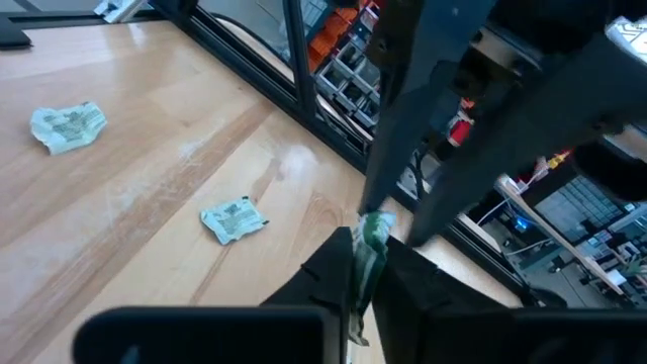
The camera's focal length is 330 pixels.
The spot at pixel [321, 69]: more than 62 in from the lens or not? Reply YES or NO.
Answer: YES
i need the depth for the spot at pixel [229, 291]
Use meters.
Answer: That's 0.215 m.
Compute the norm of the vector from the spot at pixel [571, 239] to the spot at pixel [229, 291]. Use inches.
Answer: I'd say 108.0 in.
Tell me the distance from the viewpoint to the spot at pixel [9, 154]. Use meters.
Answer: Roughly 0.183 m from the viewpoint.
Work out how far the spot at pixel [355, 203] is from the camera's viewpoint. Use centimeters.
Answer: About 41.8 cm.
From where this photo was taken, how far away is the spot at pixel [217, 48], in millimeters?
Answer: Approximately 443 mm.
